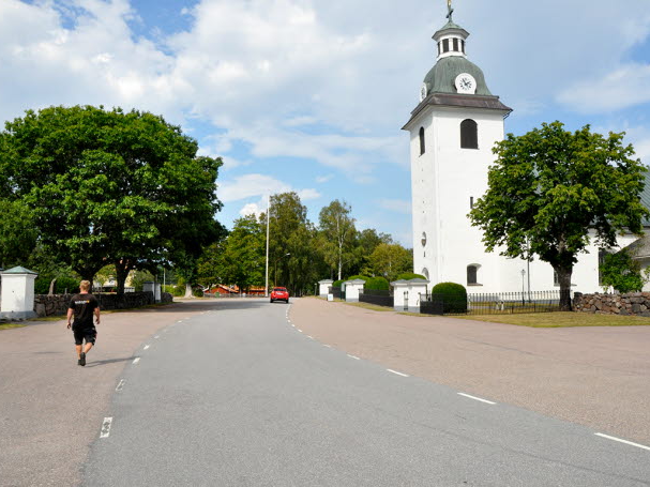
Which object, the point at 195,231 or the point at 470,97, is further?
the point at 470,97

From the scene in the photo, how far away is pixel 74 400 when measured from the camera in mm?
7388

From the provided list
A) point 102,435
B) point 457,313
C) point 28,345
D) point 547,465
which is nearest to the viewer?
point 547,465

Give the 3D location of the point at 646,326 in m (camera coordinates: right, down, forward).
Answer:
(12.50, 3.25, 20.59)

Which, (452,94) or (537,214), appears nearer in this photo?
(537,214)

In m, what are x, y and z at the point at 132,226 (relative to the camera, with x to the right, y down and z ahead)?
(-10.86, -0.96, 30.30)

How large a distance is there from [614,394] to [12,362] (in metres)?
11.5

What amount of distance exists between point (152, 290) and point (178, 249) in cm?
1408

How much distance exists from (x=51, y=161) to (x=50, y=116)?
3.33 metres

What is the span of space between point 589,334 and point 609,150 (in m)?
15.4

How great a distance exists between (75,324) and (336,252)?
217 ft

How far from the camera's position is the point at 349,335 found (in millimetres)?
17457

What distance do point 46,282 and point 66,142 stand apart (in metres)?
18.3

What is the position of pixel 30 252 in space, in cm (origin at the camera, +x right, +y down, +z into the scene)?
(-1888, 55, 3461)

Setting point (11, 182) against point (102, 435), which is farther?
point (11, 182)

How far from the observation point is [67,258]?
32615mm

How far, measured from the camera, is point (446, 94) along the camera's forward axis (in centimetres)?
4343

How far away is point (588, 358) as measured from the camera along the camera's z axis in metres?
11.8

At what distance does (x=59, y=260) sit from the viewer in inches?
1250

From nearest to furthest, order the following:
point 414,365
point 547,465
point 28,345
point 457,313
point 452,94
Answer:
point 547,465
point 414,365
point 28,345
point 457,313
point 452,94

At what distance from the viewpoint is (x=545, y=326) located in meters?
21.1

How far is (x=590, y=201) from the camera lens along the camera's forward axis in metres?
27.7

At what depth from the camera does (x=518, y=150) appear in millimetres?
30424
